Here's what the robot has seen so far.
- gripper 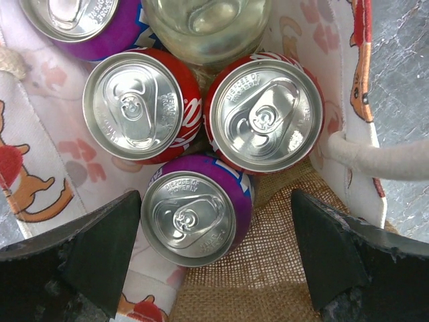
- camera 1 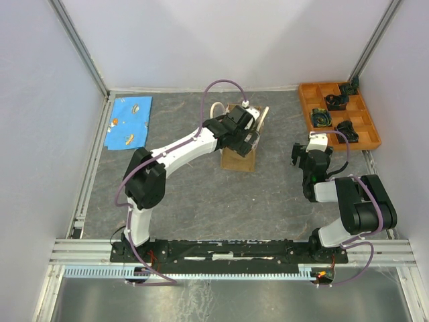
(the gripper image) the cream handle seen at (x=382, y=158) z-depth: 9.5 cm
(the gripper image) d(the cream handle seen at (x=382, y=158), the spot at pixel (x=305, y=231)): 4.8 cm
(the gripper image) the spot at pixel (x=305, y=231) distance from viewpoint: 12.3 cm
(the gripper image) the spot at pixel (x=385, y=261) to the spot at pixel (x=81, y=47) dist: 15.6 cm
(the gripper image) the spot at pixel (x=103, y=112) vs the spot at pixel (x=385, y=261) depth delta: 7.2 cm
